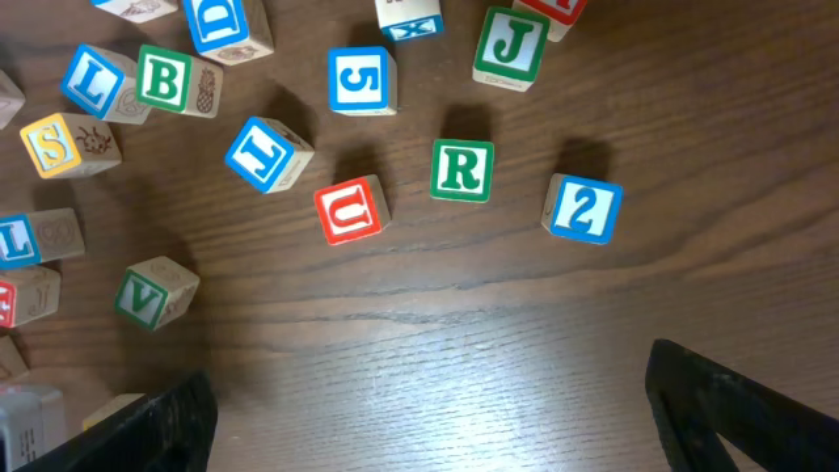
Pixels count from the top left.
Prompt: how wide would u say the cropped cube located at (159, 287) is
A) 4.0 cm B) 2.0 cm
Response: A

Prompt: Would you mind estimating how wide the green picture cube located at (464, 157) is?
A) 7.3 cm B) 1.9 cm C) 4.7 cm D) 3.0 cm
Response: D

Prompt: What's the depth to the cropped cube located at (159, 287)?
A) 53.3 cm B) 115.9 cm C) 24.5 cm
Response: C

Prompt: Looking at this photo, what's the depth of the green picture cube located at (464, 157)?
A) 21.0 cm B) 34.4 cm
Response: A

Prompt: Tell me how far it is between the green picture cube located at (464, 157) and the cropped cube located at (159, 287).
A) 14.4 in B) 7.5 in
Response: B

